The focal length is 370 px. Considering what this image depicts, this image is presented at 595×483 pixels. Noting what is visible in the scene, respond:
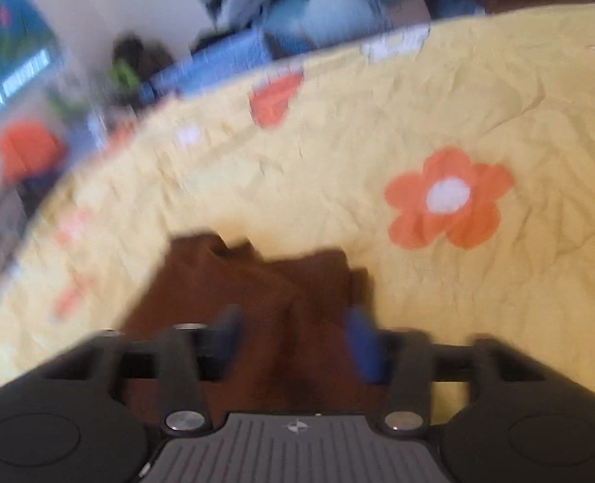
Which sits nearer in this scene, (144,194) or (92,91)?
(144,194)

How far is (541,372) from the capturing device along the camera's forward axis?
6.9 centimetres

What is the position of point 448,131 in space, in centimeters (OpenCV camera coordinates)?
(13.0, -9.4, 29.2)

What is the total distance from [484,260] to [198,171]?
1.189 feet

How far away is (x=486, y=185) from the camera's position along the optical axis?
238 millimetres

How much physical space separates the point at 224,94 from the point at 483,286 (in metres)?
0.571

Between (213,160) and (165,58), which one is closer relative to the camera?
(213,160)

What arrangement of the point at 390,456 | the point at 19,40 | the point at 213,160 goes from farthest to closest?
the point at 19,40 > the point at 213,160 > the point at 390,456

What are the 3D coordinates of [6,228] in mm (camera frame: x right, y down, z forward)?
(-800, -26, 790)

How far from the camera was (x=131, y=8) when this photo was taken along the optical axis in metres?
2.214

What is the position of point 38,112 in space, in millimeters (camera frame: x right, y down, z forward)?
(-1727, -834, 1913)

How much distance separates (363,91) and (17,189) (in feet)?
3.561

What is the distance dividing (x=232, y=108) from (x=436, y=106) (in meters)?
0.338

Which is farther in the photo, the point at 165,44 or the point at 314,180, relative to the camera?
the point at 165,44

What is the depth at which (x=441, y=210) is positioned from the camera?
0.246 meters

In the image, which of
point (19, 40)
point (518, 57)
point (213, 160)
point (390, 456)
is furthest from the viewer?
point (19, 40)

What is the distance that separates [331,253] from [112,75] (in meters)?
2.713

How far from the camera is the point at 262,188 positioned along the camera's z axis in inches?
14.42

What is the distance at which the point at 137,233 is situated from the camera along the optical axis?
16.81 inches

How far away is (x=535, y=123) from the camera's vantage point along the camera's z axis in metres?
0.247

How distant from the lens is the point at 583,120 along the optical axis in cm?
22.2

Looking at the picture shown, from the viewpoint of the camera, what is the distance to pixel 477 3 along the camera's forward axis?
1.564 meters

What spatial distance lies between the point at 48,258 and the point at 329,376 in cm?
57.1
